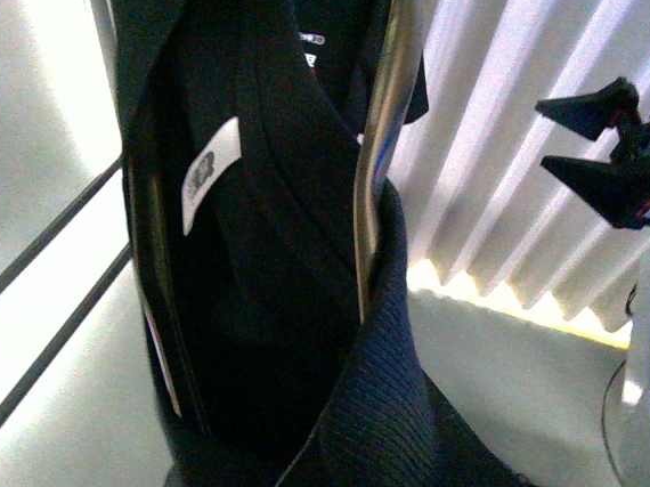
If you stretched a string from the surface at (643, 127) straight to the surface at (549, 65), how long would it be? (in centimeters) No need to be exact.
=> 89 cm
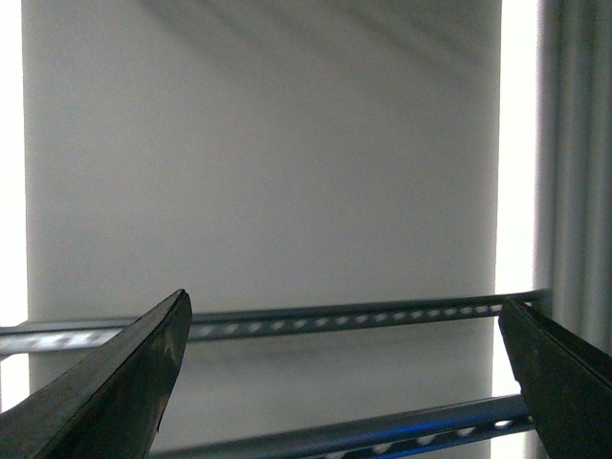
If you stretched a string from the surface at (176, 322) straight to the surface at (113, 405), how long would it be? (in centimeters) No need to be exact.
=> 2 cm
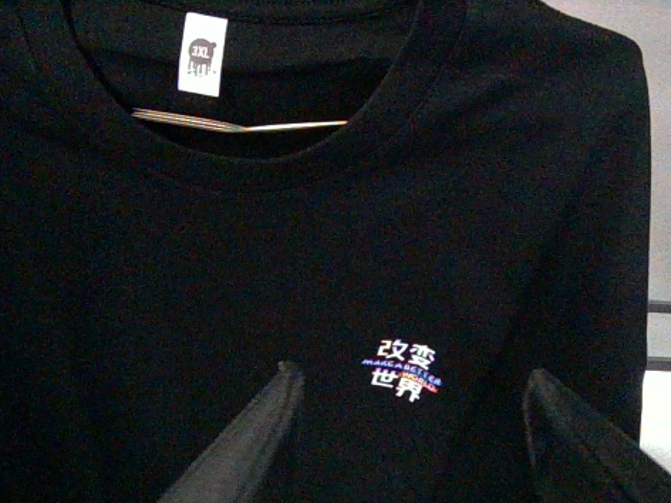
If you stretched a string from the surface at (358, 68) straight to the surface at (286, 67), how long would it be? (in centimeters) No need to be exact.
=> 3 cm
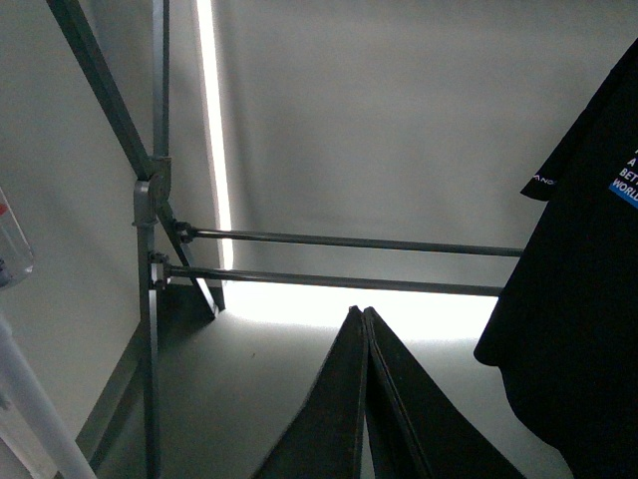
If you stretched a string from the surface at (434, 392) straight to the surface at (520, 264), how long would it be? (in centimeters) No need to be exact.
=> 77 cm
